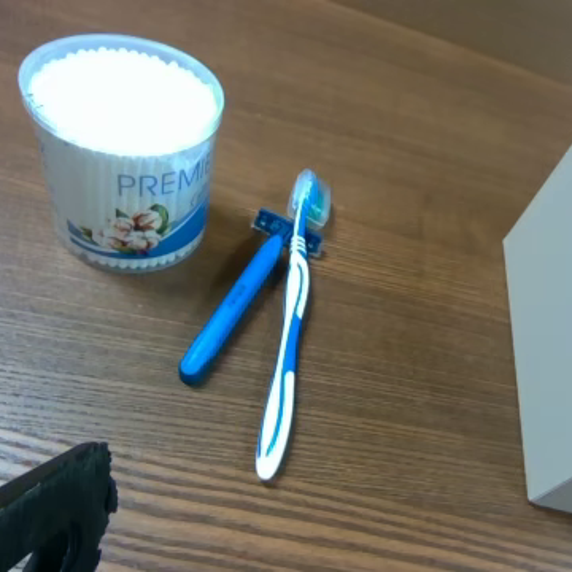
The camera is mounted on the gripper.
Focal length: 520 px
<question>In the gripper's frame, what is the left/right and up/down move toward the round white-lidded jar at (124, 100)?</question>
<answer>left by 10.2 cm, up by 4.7 cm</answer>
<question>How far off is the container at (119, 193) from the fingertips in each gripper direction?</question>
<answer>left by 10.2 cm, up by 1.3 cm, forward by 14.1 cm</answer>
<question>To get my fingers lined up with the blue-and-white toothbrush at (310, 196), which way and how far do I move sideways?</question>
<answer>left by 3.2 cm</answer>
<question>How far in front of the end effector tip, along its axis, is the blue-and-white toothbrush at (310, 196)?</question>
<answer>22.8 cm</answer>
<question>How far should I advance the hand so its fingertips are level with the round white-lidded jar at (124, 100)?</question>
<answer>16.1 cm</answer>
